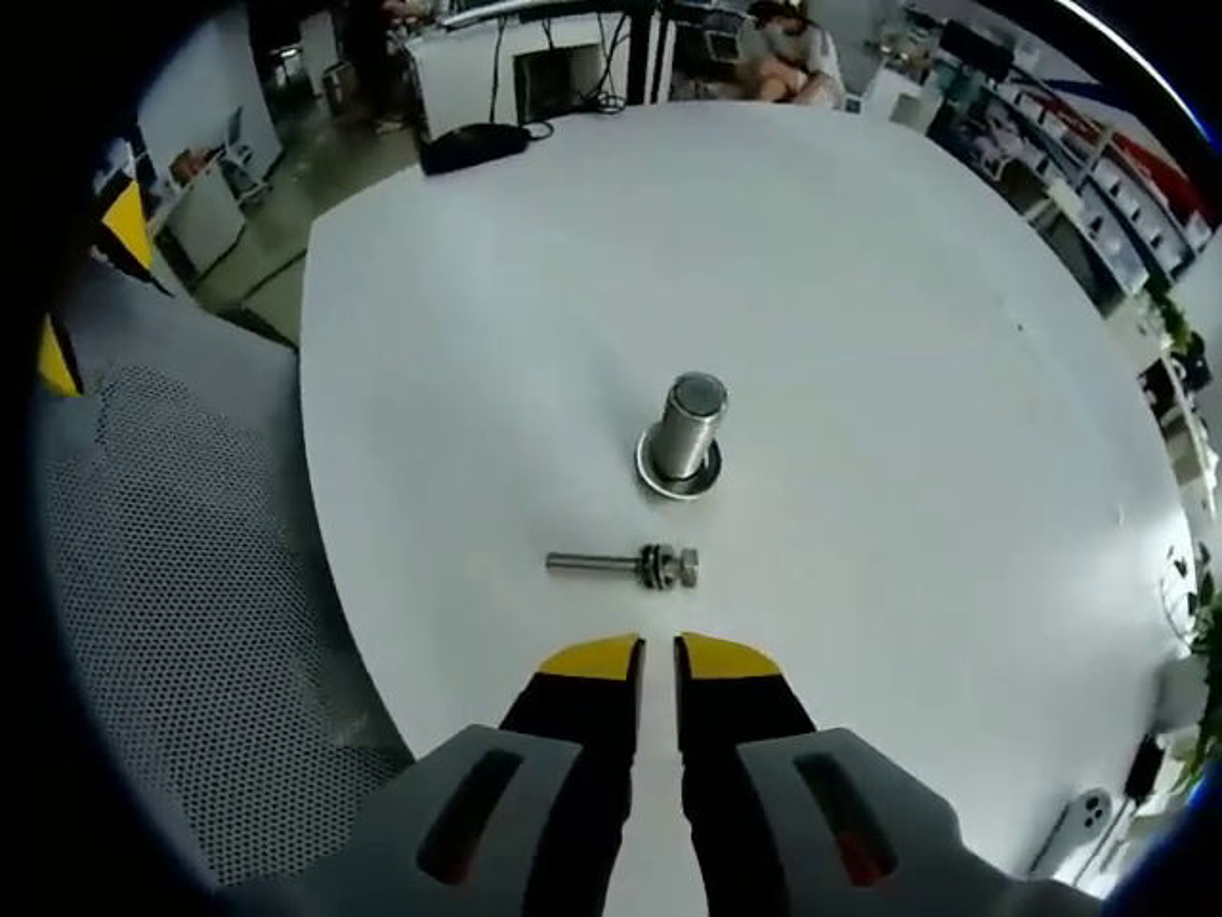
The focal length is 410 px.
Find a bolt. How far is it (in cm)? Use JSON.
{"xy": [655, 568], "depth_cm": 16.0}
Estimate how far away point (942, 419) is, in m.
0.210
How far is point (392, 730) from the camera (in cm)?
13.3
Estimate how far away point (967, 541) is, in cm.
18.0
